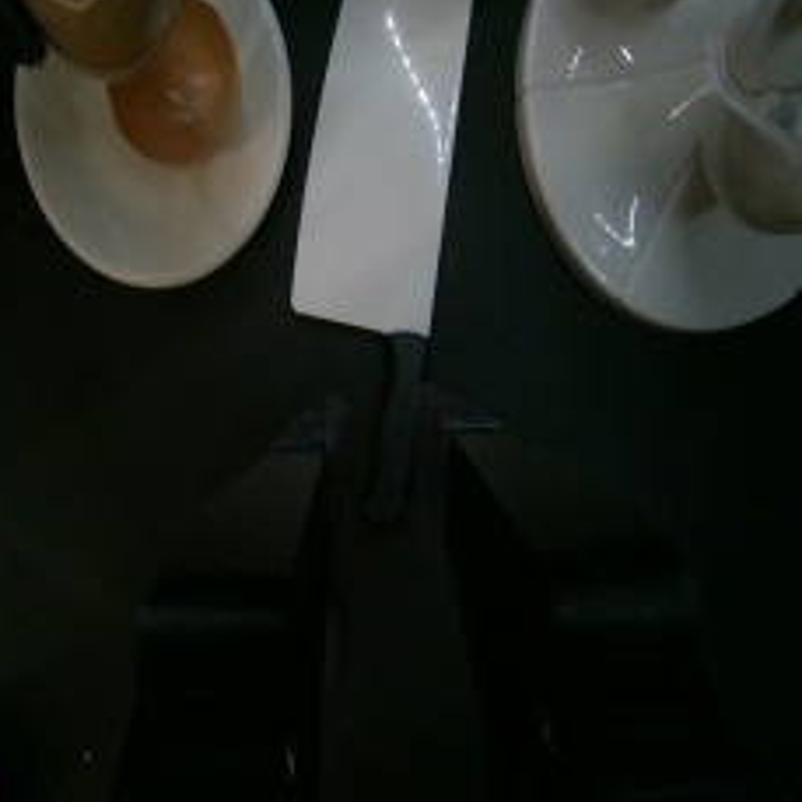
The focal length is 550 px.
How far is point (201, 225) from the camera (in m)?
0.201
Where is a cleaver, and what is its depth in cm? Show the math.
Location: (383, 145)
Edges: (302, 227), (437, 244)
Apparent size = sqrt((437 - 302)**2 + (244 - 227)**2) = 136 px
True size ~ 5.2 cm
Depth = focal length * true size / apparent size = 550 * 5.2 / 136 = 21.0 cm
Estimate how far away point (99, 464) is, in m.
0.213
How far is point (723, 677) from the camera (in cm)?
21.7
